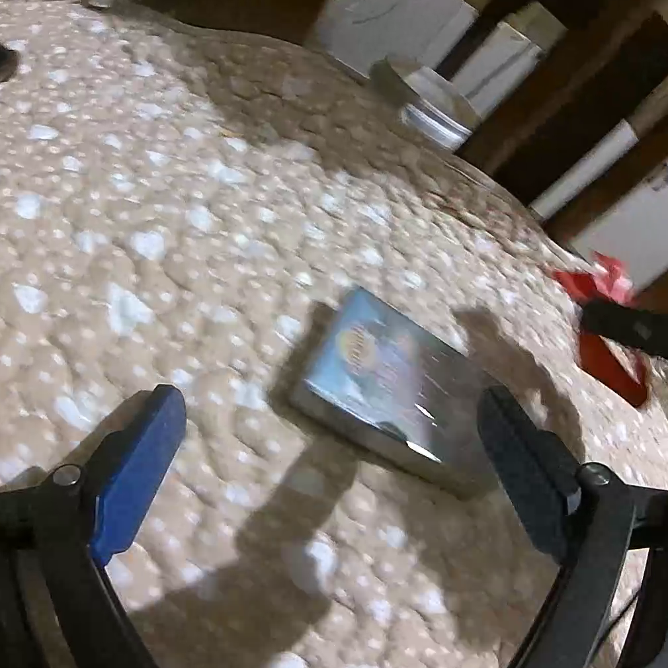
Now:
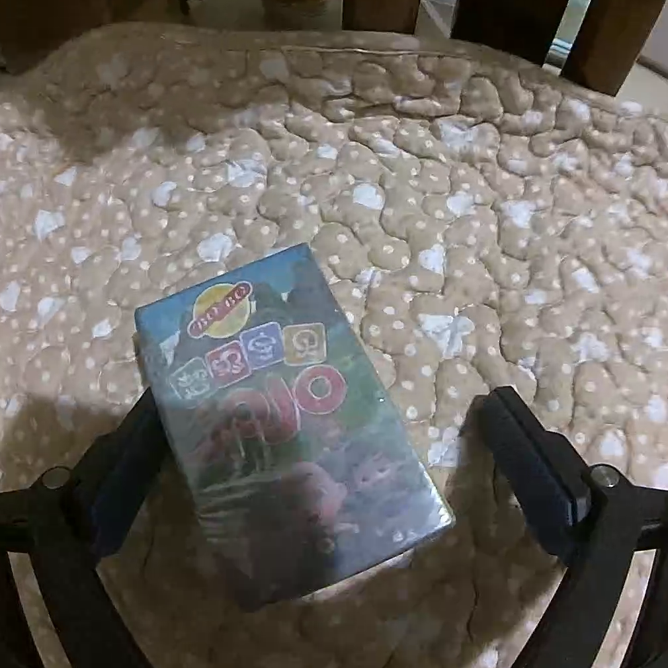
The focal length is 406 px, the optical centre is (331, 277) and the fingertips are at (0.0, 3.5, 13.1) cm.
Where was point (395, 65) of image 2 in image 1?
[477, 192]
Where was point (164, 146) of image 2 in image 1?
[320, 167]
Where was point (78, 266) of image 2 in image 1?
[267, 223]
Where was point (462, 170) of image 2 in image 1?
[482, 264]
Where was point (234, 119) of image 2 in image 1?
[374, 176]
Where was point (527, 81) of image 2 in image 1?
[526, 226]
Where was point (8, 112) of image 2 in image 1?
[158, 47]
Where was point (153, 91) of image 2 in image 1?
[320, 122]
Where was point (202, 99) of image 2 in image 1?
[358, 151]
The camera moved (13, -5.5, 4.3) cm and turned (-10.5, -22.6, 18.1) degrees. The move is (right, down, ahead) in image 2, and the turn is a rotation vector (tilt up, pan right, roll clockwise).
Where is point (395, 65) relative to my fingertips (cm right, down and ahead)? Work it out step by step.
Match in image 1: (477, 192)
Lens distortion: large, but it has little effect on this depth
Corrected for the turn = (477, 192) rotated by (10.5, 22.6, -18.1) degrees = (656, -12)
Parallax in x = 656 - 395 = 261 px
Pixels from centre = 656 - 331 = 325 px
Depth = (focal length * move right - pixels from centre * move ahead) / parallax = (406 * 13 - 325 * 4.3) / 261 = (5278 - 1397.5) / 261 = 3880.5 / 261 = 14.9 cm
Right of the camera ≈ 2.6 cm
Down from the camera ≈ -8.7 cm
From the fingertips = (right, down, depth) - fingertips = (2.6, -8.7, 14.9) - (0.0, 3.5, 13.1) = (2.6, -12.2, 1.8) cm
Would the fingertips close on that exact spot? no
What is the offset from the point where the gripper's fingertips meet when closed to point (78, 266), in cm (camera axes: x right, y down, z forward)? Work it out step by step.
Match in image 1: (267, 223)
Lens distortion: too large to triangulate
Depth ≈ 13.6 cm
Right of the camera ≈ -9.9 cm
Down from the camera ≈ -0.4 cm
From the fingertips = (right, down, depth) - fingertips = (-9.9, -0.4, 13.6) - (0.0, 3.5, 13.1) = (-9.9, -3.9, 0.5) cm
Would the fingertips close on that exact spot? no
